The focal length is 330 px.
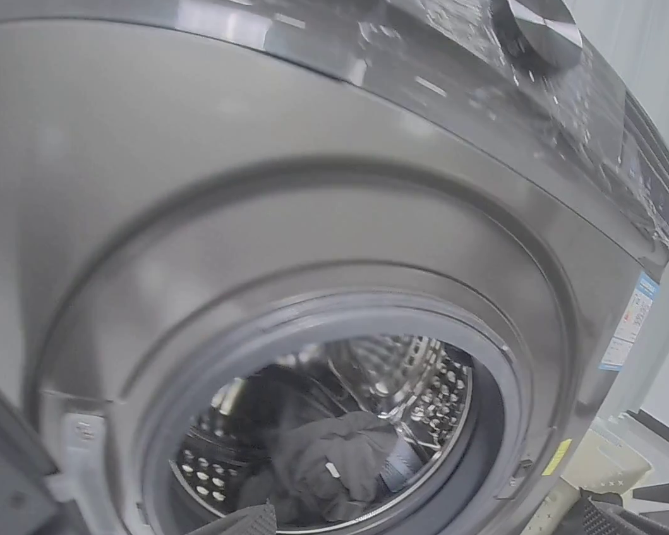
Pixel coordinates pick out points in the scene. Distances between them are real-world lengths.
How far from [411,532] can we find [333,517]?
0.345 feet

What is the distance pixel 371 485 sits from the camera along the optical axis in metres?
0.37

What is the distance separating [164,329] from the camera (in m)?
0.16

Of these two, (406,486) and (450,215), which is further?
(406,486)

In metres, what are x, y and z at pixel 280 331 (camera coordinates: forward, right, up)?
(0.167, -0.028, -0.031)

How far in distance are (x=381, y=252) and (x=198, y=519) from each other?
0.28 meters

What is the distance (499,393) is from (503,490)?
0.512 ft

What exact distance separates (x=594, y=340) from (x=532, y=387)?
7.9cm

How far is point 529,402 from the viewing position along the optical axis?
0.24 meters

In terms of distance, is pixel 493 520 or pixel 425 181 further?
pixel 493 520

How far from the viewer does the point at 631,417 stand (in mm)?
1532

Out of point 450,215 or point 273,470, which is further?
point 273,470

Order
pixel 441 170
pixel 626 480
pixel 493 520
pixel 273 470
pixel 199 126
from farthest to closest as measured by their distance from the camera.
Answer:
pixel 626 480, pixel 273 470, pixel 493 520, pixel 441 170, pixel 199 126

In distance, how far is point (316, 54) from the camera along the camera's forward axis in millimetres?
134

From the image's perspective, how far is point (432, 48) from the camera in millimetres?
140

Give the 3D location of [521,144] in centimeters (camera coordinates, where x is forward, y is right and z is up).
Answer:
(16.5, 10.0, 7.5)

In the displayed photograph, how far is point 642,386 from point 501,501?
2181mm

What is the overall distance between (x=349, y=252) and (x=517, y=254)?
11.2cm

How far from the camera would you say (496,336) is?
0.685 ft

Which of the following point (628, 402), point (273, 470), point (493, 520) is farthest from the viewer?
point (628, 402)

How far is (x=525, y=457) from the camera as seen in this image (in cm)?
26.6

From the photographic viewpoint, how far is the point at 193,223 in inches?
5.93

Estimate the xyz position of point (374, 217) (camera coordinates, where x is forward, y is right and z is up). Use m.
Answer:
(0.171, 0.020, 0.026)
